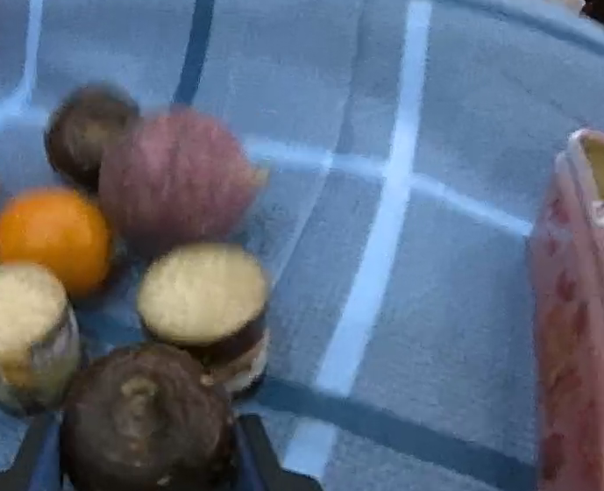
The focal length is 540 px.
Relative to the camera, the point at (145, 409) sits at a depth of 0.10 m.
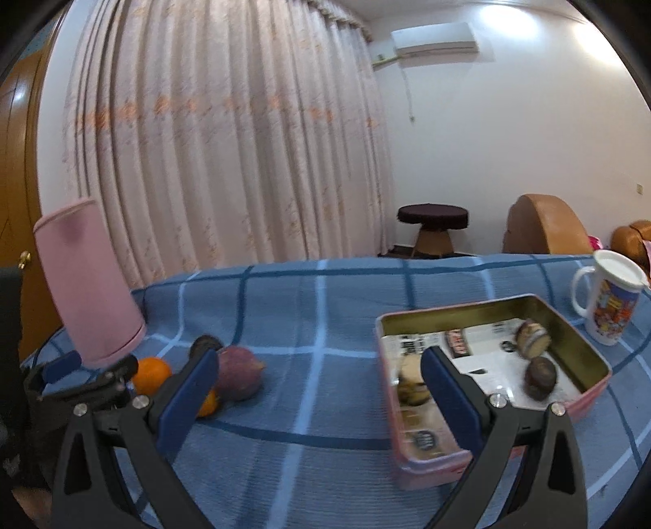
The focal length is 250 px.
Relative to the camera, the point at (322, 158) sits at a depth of 1.52 m.
